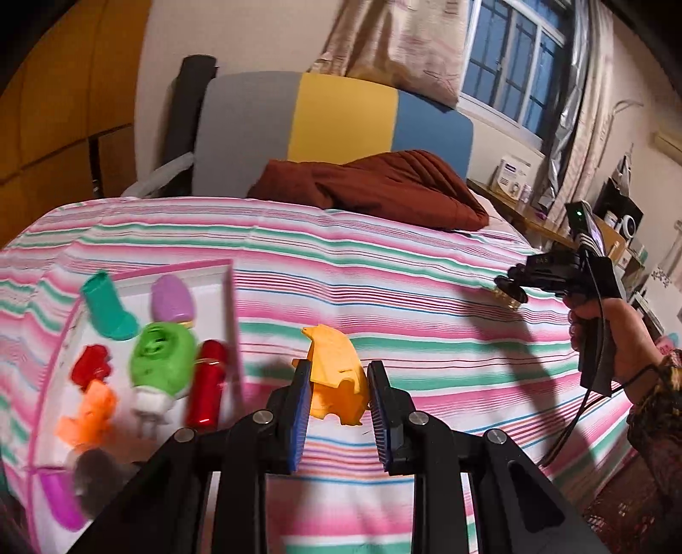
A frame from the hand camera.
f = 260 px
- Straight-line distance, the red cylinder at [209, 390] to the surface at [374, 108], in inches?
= 40.5
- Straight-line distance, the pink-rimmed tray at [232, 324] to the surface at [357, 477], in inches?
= 6.0
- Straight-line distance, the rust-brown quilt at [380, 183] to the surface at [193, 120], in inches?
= 35.1
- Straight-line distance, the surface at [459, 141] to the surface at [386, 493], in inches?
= 46.9
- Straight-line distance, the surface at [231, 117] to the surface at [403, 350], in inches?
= 39.3
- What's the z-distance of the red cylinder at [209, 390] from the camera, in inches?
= 5.9
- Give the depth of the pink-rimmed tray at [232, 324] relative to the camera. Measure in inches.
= 8.0
